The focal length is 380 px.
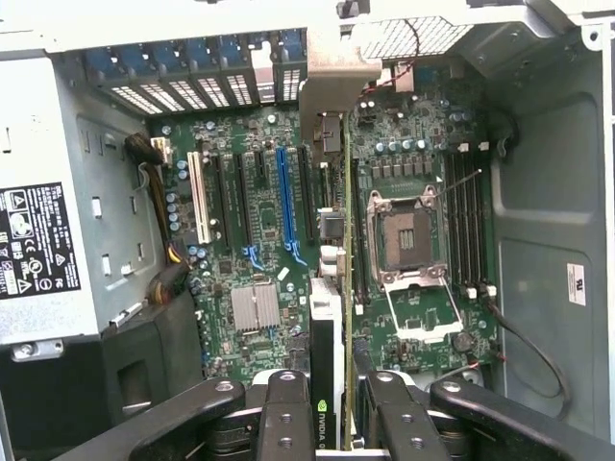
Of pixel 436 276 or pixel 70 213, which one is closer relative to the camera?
pixel 70 213

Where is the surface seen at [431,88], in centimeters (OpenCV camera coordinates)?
(12.3, -14.4, 36.9)

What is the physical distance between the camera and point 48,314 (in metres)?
0.225

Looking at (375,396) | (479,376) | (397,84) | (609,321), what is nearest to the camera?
(375,396)

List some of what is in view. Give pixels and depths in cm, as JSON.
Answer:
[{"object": "gpu", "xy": [325, 369], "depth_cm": 12.3}]

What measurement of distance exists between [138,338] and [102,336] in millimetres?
24

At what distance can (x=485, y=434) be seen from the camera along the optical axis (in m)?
0.091

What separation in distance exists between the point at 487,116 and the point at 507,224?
10.9cm

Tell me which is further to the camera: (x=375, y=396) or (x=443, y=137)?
(x=443, y=137)

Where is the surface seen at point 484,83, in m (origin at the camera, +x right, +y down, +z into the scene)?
(0.176, -0.151, 0.371)

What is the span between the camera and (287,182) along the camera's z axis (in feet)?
1.199

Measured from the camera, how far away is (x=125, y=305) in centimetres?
27.0

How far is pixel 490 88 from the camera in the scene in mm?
363

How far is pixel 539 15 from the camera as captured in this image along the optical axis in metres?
0.235

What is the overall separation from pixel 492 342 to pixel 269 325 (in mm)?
235

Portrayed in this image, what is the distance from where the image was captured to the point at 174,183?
0.363 m

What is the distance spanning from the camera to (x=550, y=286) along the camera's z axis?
1.025 feet

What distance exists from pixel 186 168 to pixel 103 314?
16.7 centimetres
